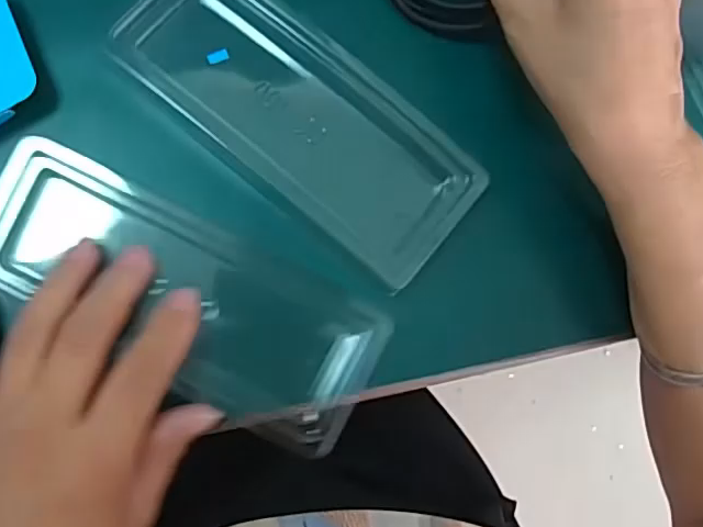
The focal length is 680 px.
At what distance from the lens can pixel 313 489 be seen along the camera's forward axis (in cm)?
38.7

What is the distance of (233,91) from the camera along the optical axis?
0.886 ft

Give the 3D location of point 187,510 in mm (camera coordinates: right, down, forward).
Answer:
(-100, 149, 383)

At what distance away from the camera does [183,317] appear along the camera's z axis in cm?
24.5

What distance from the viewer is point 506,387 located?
1073mm

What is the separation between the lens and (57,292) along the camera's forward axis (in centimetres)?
22.7

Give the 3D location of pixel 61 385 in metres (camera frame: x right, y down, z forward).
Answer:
(-0.098, 0.039, 0.212)

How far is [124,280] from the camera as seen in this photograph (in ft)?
0.794

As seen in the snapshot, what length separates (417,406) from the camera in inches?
19.86

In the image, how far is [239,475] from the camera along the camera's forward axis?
396 millimetres

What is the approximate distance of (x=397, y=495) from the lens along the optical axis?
393 mm

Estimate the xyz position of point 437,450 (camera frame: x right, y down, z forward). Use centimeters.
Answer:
(6.2, 13.2, 46.7)
